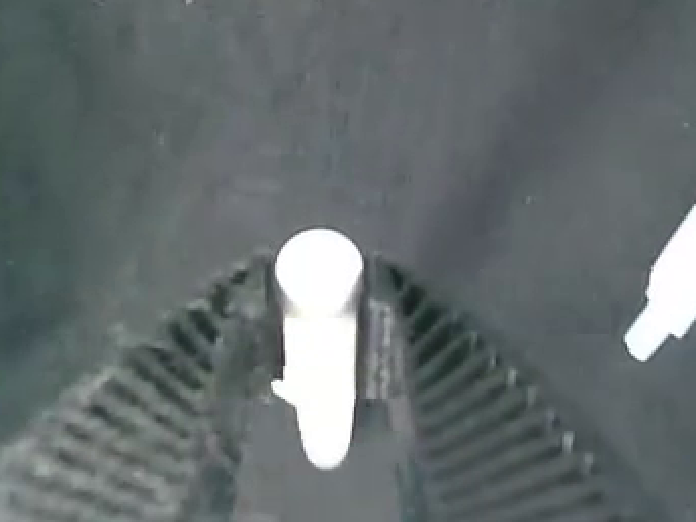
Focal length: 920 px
| range the spot at pixel (170, 168) to the spot at pixel (401, 112) (cm) | 5.7 |
| est. distance the spot at pixel (454, 272) to the spot at pixel (419, 83) (cm) | 4.9 |
| the spot at pixel (401, 112) distance from lens (cm) | 21.2 |
| farther one between the spot at pixel (120, 177) and the spot at pixel (488, 433) | spot at pixel (120, 177) |
| depth reading for the spot at pixel (170, 168) (cm) | 22.2 |
| distance camera to the spot at pixel (419, 83) (cm) | 20.9 |
